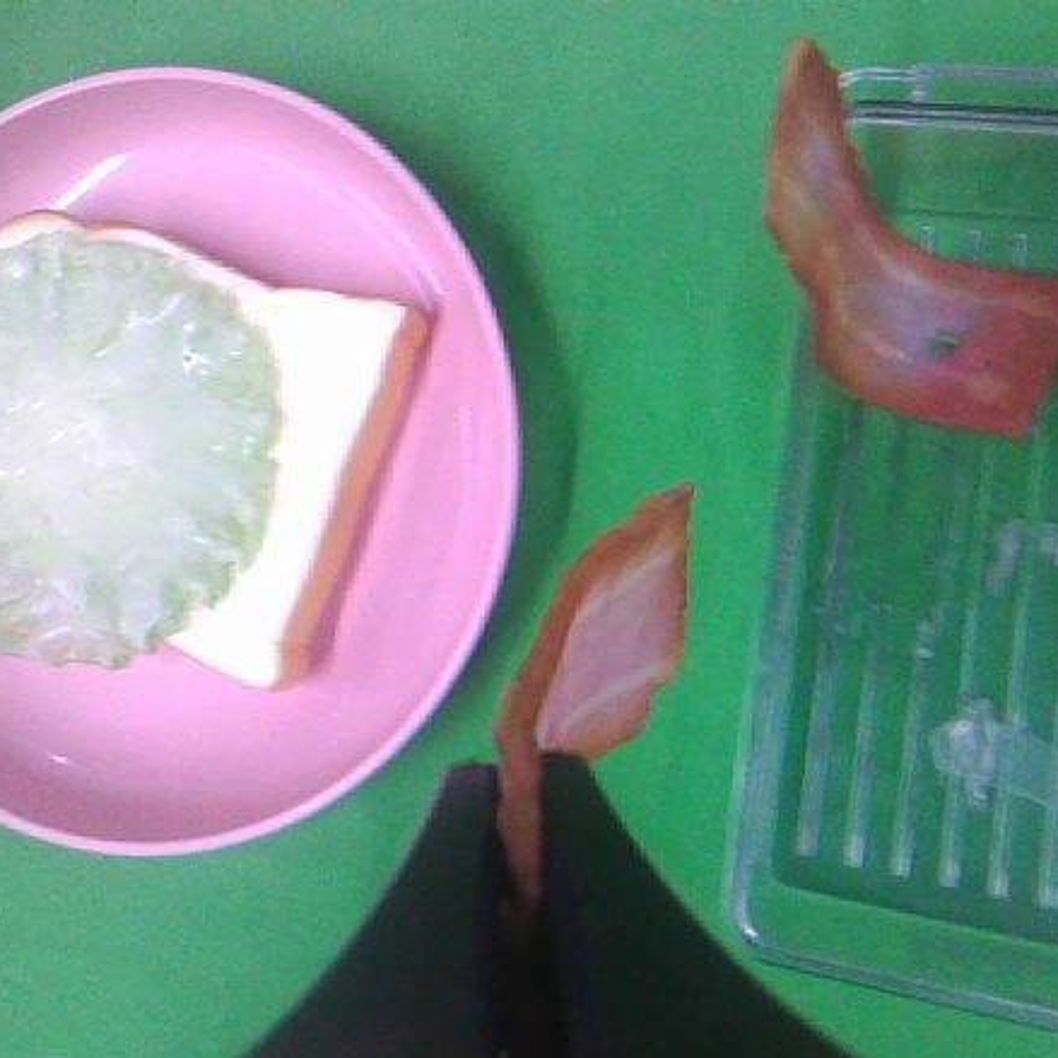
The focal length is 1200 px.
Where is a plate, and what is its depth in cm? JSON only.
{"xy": [157, 757], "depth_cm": 33.1}
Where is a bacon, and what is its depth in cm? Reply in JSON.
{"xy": [938, 338], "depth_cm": 29.7}
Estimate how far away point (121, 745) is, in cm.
33.4
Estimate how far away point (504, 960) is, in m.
0.102
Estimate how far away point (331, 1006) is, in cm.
7.7
